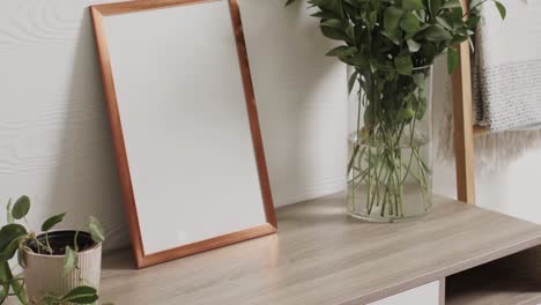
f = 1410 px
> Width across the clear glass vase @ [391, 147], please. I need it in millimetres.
137 millimetres
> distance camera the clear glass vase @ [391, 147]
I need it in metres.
2.304 metres
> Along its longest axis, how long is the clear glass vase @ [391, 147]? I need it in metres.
0.246 metres
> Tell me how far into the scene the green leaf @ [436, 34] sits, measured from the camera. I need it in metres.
2.213 metres
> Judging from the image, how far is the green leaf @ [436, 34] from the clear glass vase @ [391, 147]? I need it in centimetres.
20.9 centimetres
